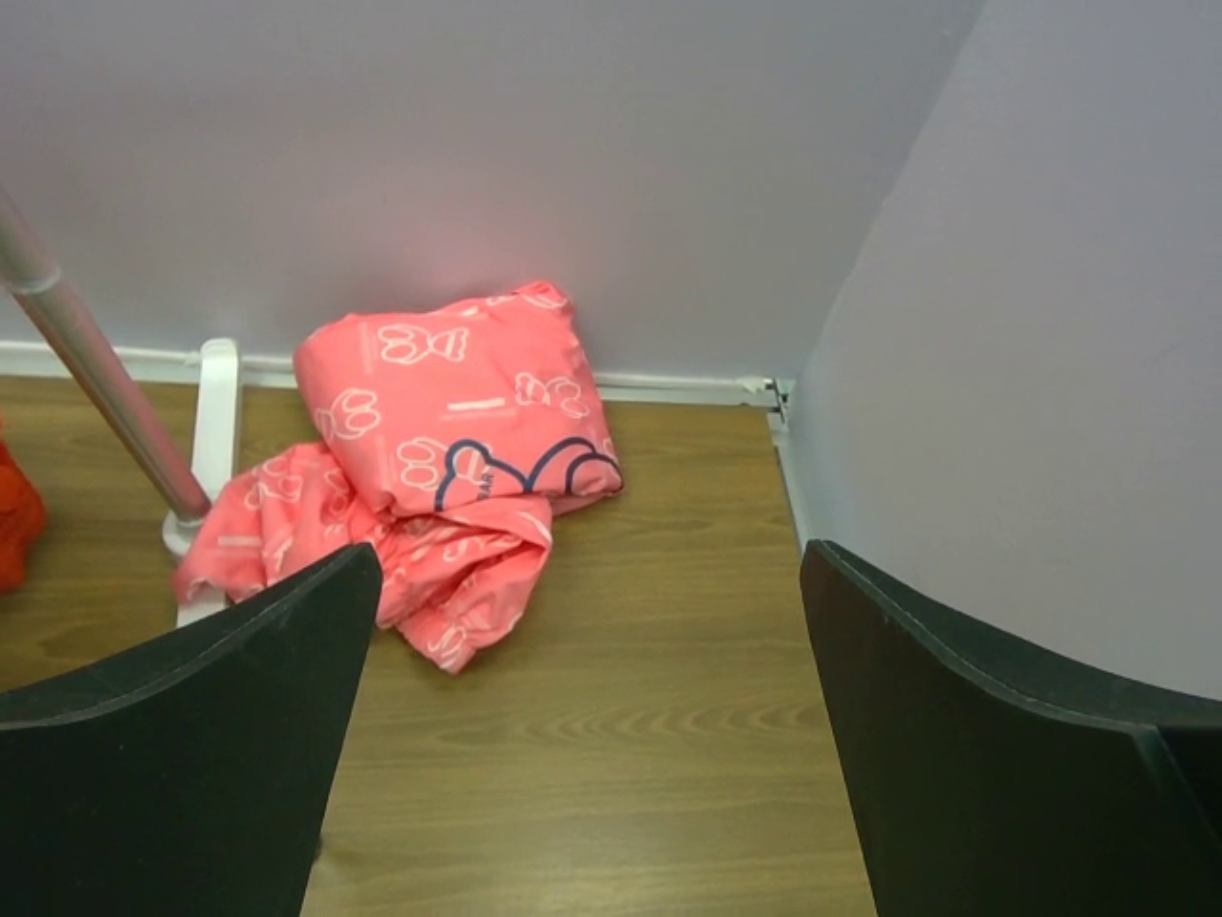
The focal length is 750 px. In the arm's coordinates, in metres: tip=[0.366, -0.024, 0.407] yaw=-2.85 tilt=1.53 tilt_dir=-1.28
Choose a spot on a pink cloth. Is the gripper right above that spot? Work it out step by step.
Pink cloth: at (461, 421)
Going straight down, the gripper lands at: (519, 885)
Error right in the image ≈ -0.067 m
Error up in the image ≈ 0.291 m
Image right, in the arm's axes = (cos(yaw), sin(yaw)) = (cos(-2.85), sin(-2.85)) = (-0.958, -0.287)
Image up, in the arm's axes = (-sin(yaw), cos(yaw)) = (0.287, -0.958)
Move = error right * image right + error up * image up = -0.067 * (-0.958, -0.287) + 0.291 * (0.287, -0.958) = (0.148, -0.260) m
New position = tip + move = (0.366, -0.024) + (0.148, -0.260) = (0.514, -0.284) m
Distance to move = sqrt(0.148^2 + (-0.260)^2) = 0.299 m
Lined up (within 0.02 m)? 0.299 >= 0.02, so no
